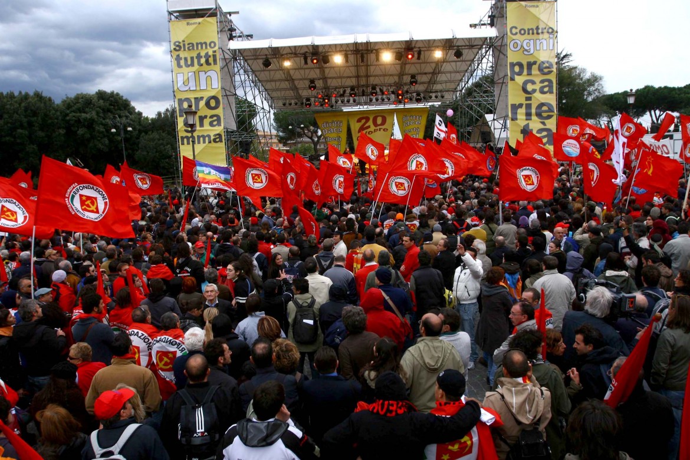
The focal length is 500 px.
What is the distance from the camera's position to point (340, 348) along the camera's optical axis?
172 inches

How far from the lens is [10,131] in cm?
3988

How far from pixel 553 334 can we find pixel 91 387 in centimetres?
371

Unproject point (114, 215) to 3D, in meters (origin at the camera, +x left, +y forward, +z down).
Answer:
(3.00, 6.57, -0.19)

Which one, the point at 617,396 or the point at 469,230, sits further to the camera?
the point at 469,230

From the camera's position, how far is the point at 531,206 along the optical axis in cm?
1169

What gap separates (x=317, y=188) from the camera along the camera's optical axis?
12.4m

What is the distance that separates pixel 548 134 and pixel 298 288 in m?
20.8

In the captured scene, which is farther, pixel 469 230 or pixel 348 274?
pixel 469 230

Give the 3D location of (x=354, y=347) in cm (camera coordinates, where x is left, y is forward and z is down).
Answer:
(-8, 433, 101)

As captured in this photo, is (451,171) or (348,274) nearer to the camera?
(348,274)

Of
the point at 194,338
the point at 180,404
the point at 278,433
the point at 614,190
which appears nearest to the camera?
the point at 278,433

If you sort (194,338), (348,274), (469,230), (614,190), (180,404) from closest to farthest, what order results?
(180,404), (194,338), (348,274), (469,230), (614,190)

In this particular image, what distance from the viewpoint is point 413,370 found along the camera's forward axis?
391 cm

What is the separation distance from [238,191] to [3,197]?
4538mm

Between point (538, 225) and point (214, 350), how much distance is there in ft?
17.7

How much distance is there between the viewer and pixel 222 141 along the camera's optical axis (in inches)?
919

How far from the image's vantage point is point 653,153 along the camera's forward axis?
1080 centimetres

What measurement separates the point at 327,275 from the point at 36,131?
43.1m

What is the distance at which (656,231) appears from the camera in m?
7.78

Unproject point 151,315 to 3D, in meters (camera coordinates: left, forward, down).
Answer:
(2.08, 5.43, 0.93)

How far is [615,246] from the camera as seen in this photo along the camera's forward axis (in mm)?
7281

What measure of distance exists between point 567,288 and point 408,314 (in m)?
1.89
